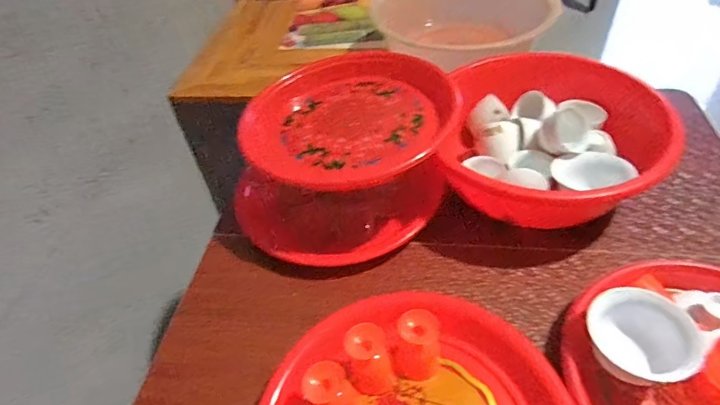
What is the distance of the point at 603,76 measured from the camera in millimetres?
554

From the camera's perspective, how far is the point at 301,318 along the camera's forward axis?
1.607ft

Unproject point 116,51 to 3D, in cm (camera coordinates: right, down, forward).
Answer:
(-40.1, -24.8, 73.5)

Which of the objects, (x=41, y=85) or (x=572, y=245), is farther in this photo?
(x=41, y=85)

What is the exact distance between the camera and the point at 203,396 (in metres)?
0.42

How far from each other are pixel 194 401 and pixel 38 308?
1.066 feet

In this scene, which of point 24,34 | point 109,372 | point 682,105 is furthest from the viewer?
point 109,372

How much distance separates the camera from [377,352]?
39.6 centimetres

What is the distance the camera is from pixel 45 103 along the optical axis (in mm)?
603

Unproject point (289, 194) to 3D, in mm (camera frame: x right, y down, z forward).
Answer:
(-84, -9, 530)

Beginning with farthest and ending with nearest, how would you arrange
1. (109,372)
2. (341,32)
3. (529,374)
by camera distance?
(341,32)
(109,372)
(529,374)

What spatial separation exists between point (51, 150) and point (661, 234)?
30.40 inches

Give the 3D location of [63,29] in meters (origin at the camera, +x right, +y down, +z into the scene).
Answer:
(-0.413, -0.242, 0.625)

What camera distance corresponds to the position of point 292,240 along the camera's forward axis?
1.723 feet

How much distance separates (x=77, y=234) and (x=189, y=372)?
36.3 cm

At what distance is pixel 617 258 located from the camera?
47.9 cm

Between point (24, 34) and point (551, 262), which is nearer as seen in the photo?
point (551, 262)

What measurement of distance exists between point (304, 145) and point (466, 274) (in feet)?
0.77

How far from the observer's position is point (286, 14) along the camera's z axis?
3.480ft

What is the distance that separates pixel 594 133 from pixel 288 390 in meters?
0.45

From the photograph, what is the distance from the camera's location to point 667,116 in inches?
19.56

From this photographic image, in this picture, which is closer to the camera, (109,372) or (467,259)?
(467,259)

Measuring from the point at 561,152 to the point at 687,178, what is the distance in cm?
16.4
